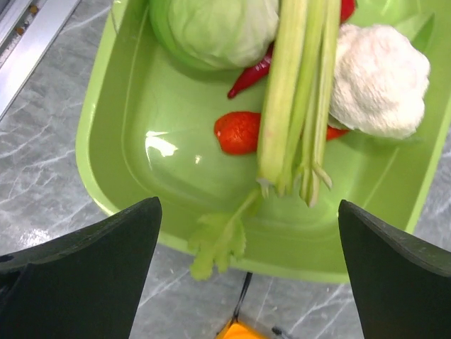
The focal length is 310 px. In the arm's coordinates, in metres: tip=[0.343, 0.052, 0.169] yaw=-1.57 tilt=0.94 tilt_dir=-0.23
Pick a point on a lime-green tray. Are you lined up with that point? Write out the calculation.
Lime-green tray: at (150, 154)
Spot straight below the gripper: (209, 191)
Error right in the picture ≈ -0.054 m
Error up in the picture ≈ 0.034 m
Picture right, in the arm's axes = (cos(yaw), sin(yaw)) = (cos(-1.57), sin(-1.57)) = (0.001, -1.000)
Picture up, in the arm's axes = (-sin(yaw), cos(yaw)) = (1.000, 0.001)
Move = error right × picture right + error up × picture up = -0.054 × (0.001, -1.000) + 0.034 × (1.000, 0.001) = (0.034, 0.054) m
New position = tip + move = (0.343, 0.052) + (0.034, 0.054) = (0.377, 0.106) m
Length of the move = √(0.034² + 0.054²) = 0.064 m
Lined up (within 0.02 m)? 0.064 ≥ 0.02, so no
